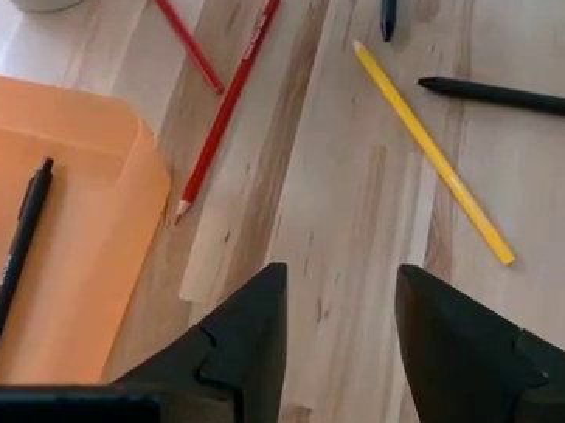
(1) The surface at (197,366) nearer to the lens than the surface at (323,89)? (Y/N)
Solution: Y.
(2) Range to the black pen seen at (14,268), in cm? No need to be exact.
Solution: Approximately 31 cm.
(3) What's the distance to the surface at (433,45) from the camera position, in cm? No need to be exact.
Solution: Approximately 32 cm.
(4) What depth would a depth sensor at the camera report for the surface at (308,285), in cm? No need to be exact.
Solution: Approximately 28 cm.
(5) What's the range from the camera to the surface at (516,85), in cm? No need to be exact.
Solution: Approximately 30 cm.
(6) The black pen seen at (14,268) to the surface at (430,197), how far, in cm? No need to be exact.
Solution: Approximately 25 cm.
